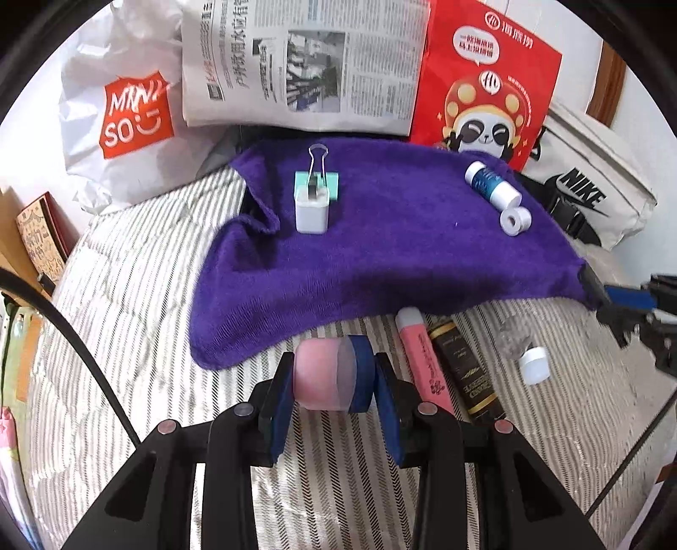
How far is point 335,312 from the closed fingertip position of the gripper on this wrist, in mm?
36

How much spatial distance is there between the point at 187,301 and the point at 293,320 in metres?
0.085

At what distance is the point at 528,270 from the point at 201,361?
0.772 feet

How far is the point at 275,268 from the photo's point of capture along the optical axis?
0.588ft

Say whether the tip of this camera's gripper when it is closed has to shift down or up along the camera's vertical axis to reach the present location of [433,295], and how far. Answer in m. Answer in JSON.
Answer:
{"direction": "up", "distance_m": 0.034}

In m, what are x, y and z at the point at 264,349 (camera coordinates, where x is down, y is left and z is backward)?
(0.033, 0.042, -0.150)

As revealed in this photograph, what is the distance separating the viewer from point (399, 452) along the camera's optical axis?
0.066 m

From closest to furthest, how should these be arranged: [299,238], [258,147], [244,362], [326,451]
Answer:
[326,451] → [244,362] → [299,238] → [258,147]

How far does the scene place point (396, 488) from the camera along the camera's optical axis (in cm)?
10.7

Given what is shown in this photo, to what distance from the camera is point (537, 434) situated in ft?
0.389

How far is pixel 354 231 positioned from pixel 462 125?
0.233 m

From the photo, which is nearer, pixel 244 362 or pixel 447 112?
pixel 244 362

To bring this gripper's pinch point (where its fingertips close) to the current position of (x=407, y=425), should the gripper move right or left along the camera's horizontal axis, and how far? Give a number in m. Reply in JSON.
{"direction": "right", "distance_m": 0.023}

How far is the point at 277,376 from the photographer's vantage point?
0.097 meters

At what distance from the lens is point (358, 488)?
0.107 meters

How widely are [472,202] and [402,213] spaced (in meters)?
0.109

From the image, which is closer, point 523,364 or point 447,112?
point 523,364

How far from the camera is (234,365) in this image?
0.472ft

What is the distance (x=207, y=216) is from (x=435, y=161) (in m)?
0.273

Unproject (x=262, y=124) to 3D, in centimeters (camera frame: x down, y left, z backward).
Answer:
(-15.5, 6.5, -19.3)

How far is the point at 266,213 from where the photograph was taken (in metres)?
0.189

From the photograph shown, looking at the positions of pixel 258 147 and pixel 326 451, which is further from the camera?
pixel 258 147

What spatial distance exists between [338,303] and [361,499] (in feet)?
0.369

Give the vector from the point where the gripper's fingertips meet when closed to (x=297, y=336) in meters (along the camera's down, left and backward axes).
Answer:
(-0.009, 0.022, -0.026)

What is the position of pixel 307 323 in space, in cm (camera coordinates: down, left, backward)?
(1.8, 1.6, -15.5)

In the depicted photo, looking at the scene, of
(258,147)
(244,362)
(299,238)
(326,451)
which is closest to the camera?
(326,451)

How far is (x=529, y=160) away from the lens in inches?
11.79
